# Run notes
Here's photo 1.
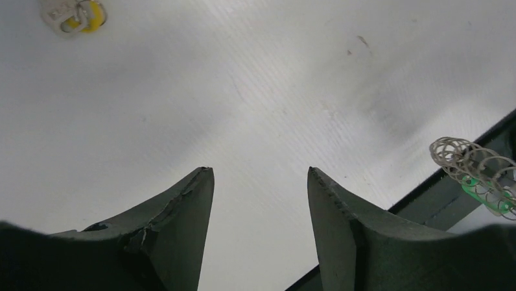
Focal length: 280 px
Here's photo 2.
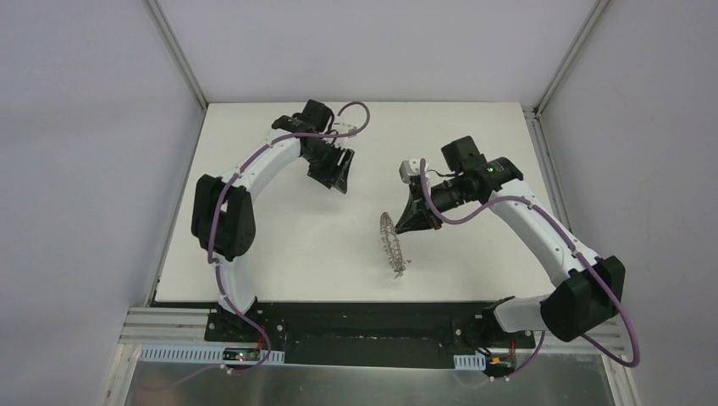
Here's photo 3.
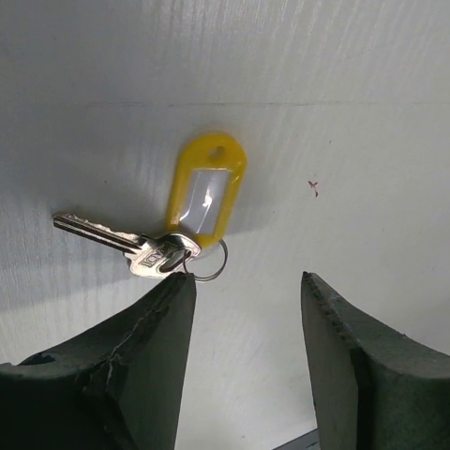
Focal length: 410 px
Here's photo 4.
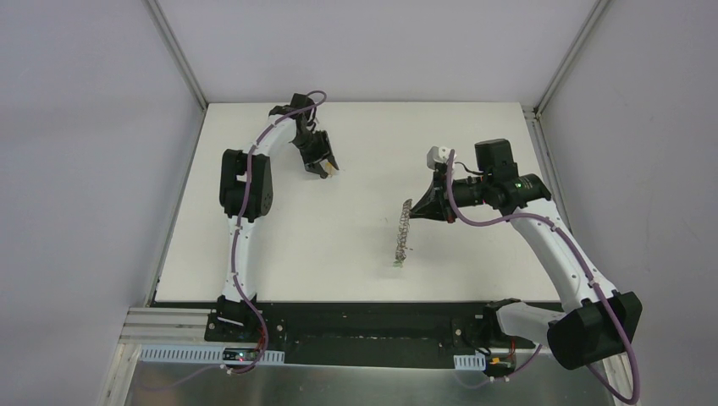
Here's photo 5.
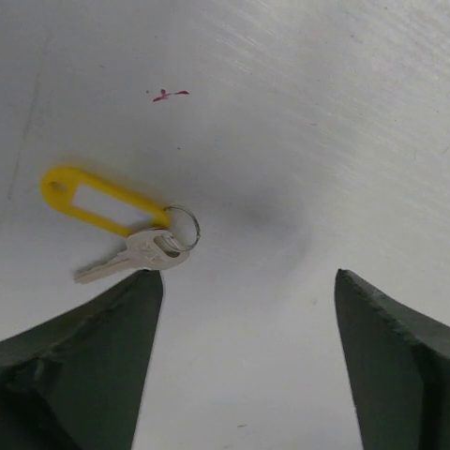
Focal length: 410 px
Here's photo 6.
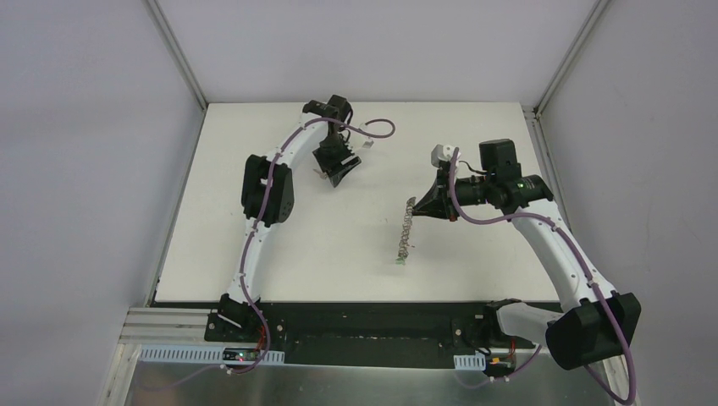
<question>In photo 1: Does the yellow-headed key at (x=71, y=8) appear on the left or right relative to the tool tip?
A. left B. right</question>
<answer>A</answer>
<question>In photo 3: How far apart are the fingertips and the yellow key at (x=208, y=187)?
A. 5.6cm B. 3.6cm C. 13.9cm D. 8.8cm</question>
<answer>B</answer>
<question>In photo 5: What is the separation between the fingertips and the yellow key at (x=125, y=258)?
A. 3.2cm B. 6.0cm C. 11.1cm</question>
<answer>B</answer>
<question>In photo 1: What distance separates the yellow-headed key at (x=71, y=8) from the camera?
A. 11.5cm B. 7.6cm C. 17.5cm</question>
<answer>C</answer>
